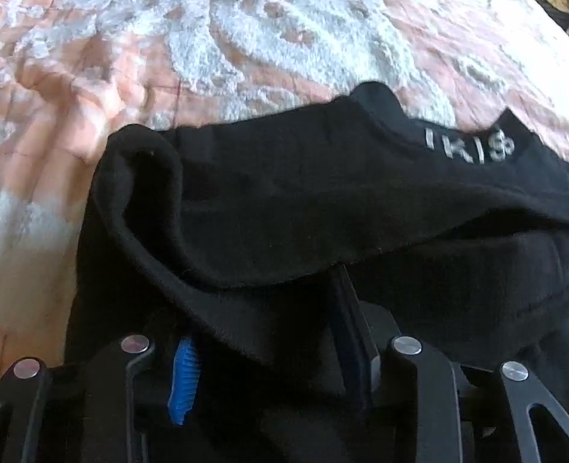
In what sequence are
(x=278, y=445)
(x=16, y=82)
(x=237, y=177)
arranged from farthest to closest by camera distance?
(x=16, y=82)
(x=237, y=177)
(x=278, y=445)

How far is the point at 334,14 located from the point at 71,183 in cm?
28.6

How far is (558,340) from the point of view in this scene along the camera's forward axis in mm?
154

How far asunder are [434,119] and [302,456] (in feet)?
0.76

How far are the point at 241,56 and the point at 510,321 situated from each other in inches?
9.46

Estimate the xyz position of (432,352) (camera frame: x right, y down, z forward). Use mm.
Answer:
(34, 29, 77)

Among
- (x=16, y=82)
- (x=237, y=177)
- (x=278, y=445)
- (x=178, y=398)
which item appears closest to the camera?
(x=178, y=398)

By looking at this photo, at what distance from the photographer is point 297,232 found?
0.14 m

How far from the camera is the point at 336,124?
194mm

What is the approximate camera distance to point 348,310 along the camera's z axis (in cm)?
9.7

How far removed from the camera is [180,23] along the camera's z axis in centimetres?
26.0

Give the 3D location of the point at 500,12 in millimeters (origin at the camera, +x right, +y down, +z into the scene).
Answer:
(387, -365, 478)

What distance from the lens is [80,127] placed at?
0.17 metres

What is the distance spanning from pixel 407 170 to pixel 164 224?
0.13 m

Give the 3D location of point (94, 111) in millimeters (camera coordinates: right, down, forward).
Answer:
(-107, -65, 179)

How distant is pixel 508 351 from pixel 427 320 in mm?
50

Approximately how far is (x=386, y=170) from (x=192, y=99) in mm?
126

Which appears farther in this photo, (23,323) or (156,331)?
(23,323)

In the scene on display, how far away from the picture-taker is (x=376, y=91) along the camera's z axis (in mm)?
209

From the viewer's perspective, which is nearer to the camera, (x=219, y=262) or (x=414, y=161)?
(x=219, y=262)

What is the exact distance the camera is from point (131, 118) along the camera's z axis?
198 millimetres

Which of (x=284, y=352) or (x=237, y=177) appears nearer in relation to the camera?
(x=284, y=352)

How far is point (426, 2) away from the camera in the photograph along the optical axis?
1.310 feet
